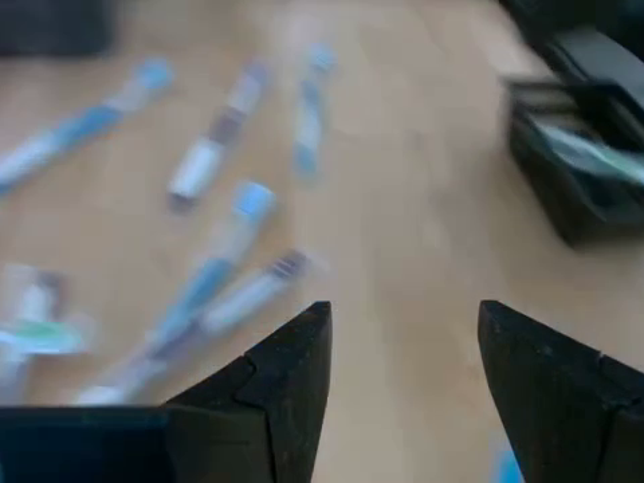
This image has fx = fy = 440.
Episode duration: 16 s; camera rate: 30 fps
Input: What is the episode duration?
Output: 16 seconds
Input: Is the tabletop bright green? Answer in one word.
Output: No
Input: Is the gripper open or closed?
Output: The gripper is open.
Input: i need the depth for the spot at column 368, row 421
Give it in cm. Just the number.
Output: 22.9
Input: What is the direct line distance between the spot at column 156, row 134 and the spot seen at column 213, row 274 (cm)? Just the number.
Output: 15.1
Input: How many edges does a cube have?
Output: 12 edges
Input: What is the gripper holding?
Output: The gripper isn't holding anything.
